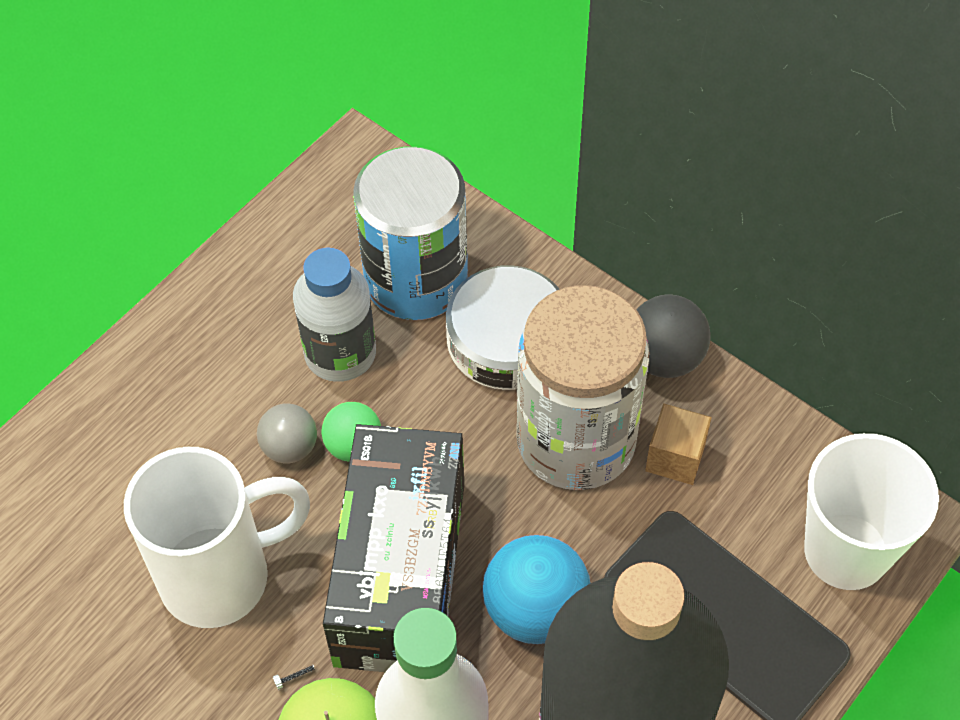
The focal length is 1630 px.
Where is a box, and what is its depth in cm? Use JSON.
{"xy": [392, 540], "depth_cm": 98.3}
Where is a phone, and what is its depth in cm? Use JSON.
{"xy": [750, 620], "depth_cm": 102.3}
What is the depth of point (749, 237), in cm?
161.8
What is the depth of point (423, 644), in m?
0.781
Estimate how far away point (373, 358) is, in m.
1.132
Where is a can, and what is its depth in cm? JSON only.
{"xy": [412, 231], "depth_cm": 105.8}
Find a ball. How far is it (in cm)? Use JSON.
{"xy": [344, 427], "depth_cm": 106.3}
